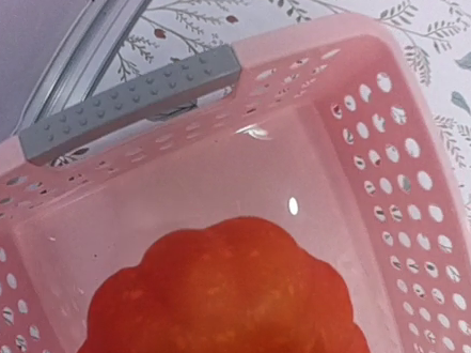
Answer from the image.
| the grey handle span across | 1.4 cm |
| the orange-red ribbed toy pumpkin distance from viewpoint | 6.9 cm |
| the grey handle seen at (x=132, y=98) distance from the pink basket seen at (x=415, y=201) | 12.6 cm |
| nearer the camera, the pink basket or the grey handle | the grey handle |
